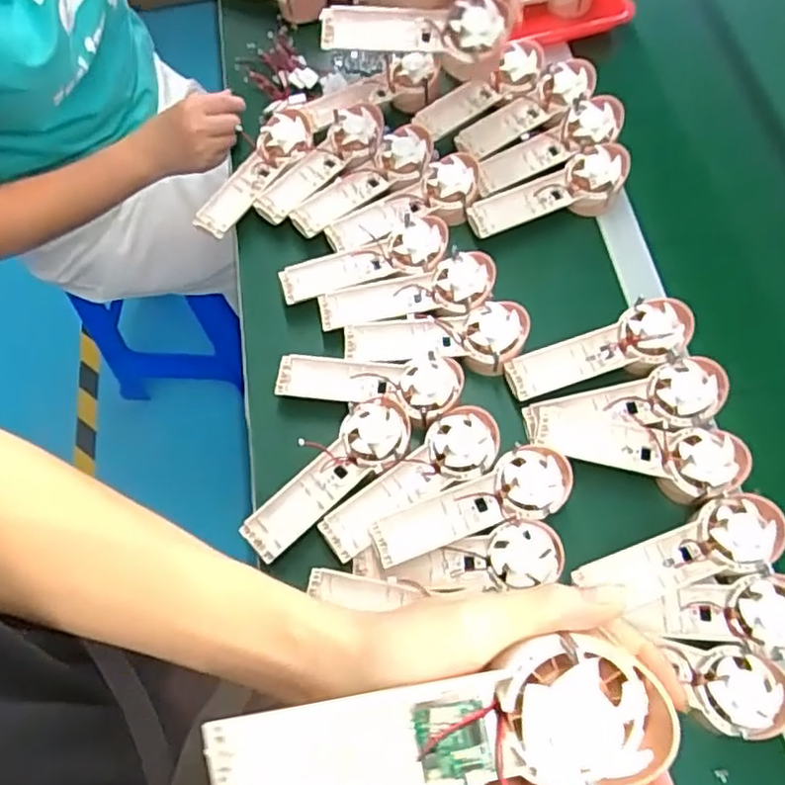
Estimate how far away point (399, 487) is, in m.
0.577
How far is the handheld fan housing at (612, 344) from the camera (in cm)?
63.2
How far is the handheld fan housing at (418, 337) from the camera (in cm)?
64.2
